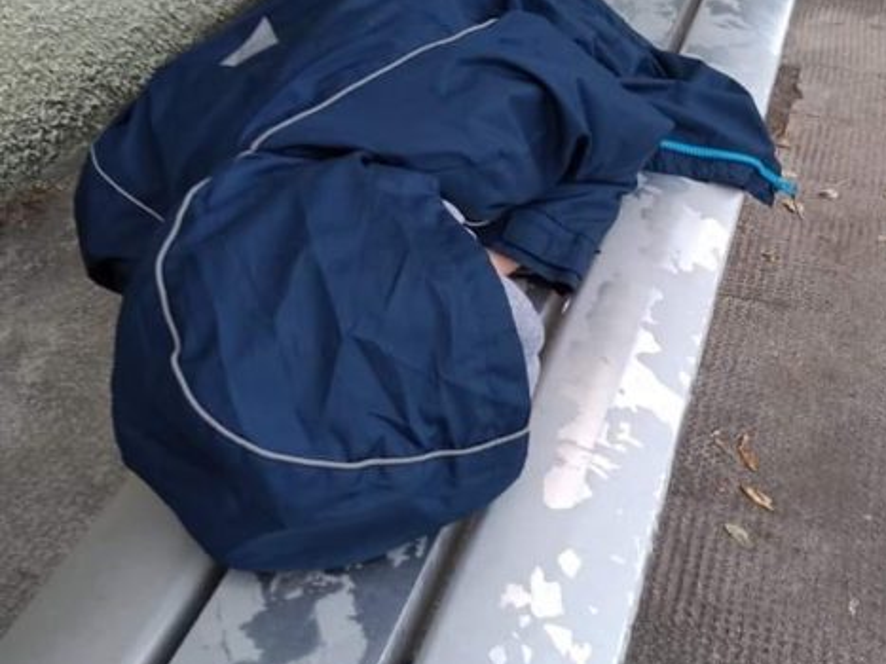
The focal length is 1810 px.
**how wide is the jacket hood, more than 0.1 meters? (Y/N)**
Y

